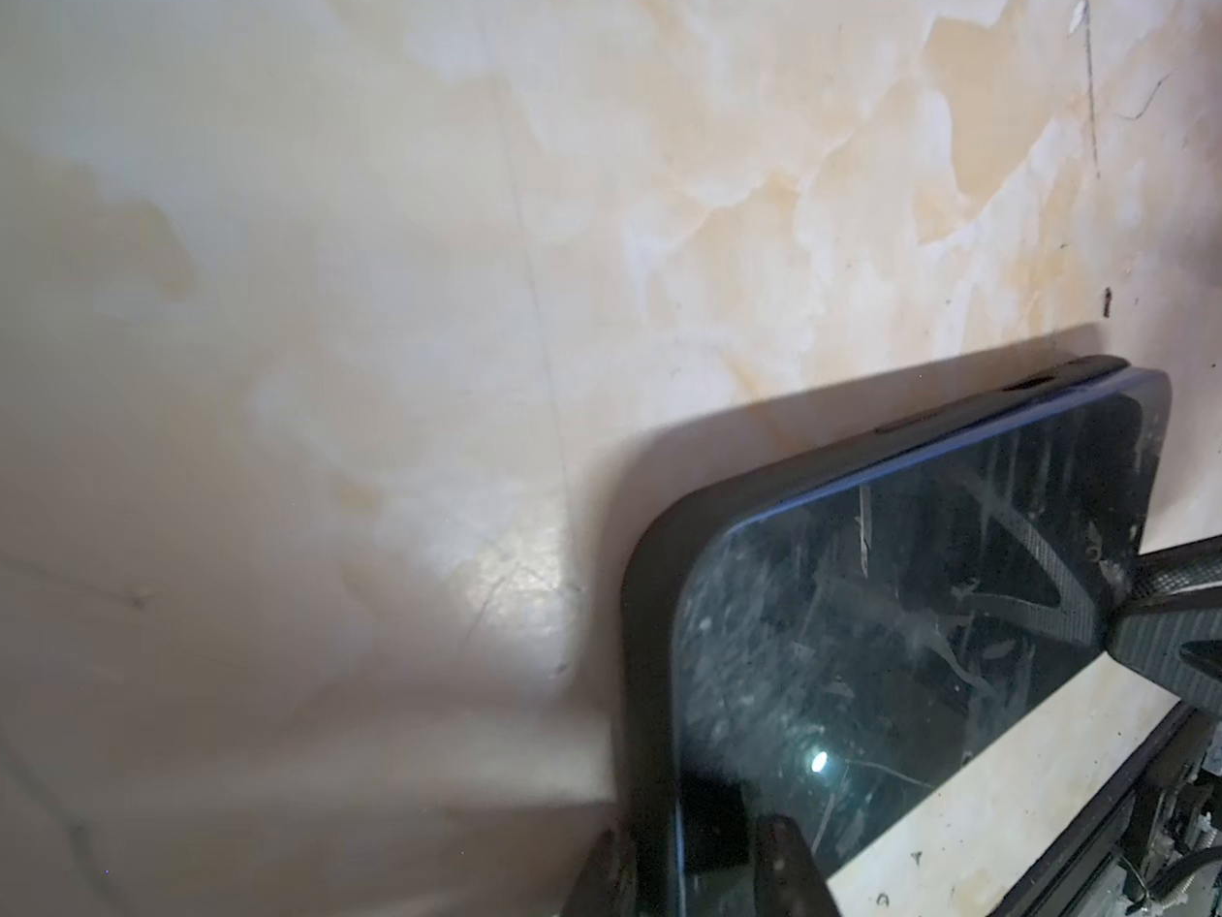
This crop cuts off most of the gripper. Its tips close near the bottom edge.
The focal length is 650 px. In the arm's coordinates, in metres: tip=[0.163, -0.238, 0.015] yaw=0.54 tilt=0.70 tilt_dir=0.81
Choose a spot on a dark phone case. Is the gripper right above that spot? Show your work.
Dark phone case: at (763, 490)
Spot straight below the gripper: (687, 871)
Gap right in the picture ≈ 0.012 m
Gap up in the picture ≈ 0.052 m
Picture right, in the arm's axes = (cos(yaw), sin(yaw)) = (cos(0.54), sin(0.54)) = (0.858, 0.514)
Picture up, in the arm's axes = (-sin(yaw), cos(yaw)) = (-0.514, 0.858)
Move = gap right × picture right + gap up × picture up = 0.012 × (0.858, 0.514) + 0.052 × (-0.514, 0.858) = (-0.016, 0.051) m
Target = tip + move = (0.163, -0.238) + (-0.016, 0.051) = (0.147, -0.187) m
Distance to move = √((-0.016)² + 0.051²) = 0.053 m
Lined up (within 0.02 m)? 0.053 ≥ 0.02, so no
